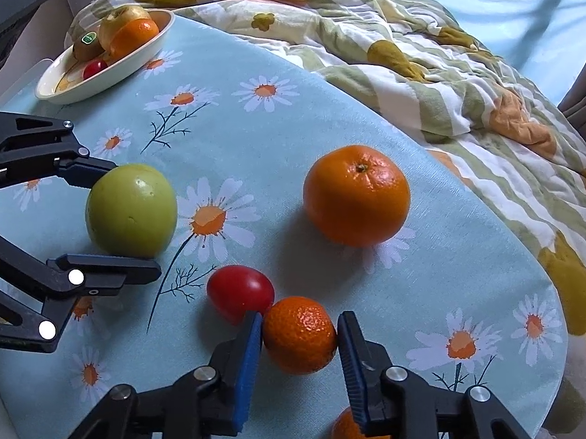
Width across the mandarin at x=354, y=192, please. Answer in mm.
56 millimeters.
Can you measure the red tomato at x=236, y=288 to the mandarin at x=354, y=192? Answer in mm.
72 millimeters.
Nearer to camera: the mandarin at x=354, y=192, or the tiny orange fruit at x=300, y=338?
The tiny orange fruit.
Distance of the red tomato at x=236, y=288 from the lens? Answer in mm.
131 millimeters.
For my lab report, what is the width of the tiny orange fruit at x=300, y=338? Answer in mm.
30 millimeters.
